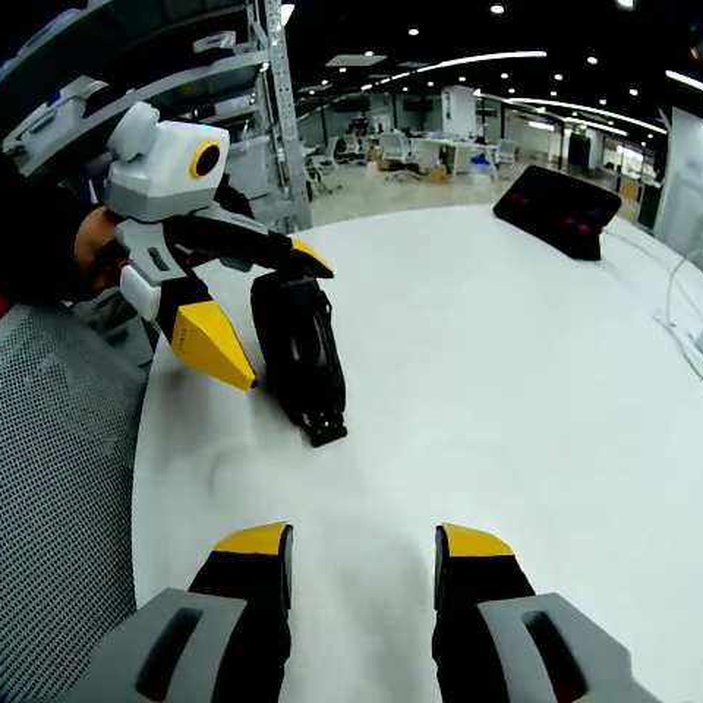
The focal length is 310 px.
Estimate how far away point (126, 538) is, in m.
0.160
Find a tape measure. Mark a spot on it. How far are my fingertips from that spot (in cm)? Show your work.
Where the fingertips would meet: at (372, 514), depth: about 12.5 cm
Tape measure: at (303, 344), depth: about 18.4 cm
Forward = object depth - fingertip depth = 18.4 - 12.5 = 5.9 cm
Right of the fingertips: about -4.0 cm
Down from the fingertips: about -7.8 cm
Straight-line distance = sqrt(forward^2 + right^2 + down^2) = sqrt(5.9^2 + (-4.0)^2 + (-7.8)^2) = 10.6 cm
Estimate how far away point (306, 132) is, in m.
3.968
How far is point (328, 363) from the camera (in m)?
0.189
